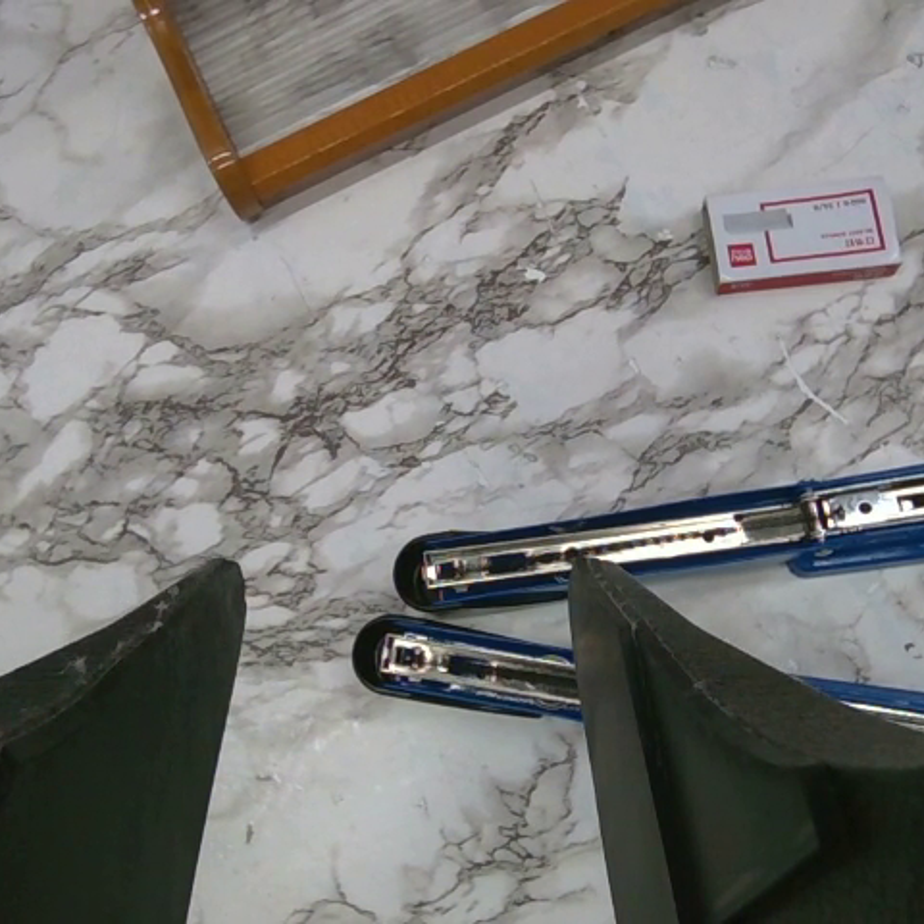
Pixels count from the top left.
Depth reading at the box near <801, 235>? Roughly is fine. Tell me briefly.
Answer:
About 32 centimetres.
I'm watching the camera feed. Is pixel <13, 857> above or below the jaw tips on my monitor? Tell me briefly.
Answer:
In the picture, pixel <13, 857> is below the jaw tips.
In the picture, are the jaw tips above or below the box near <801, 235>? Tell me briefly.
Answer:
The jaw tips appear below the box near <801, 235> in the picture.
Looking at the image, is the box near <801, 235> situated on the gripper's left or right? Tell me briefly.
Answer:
Should be right.
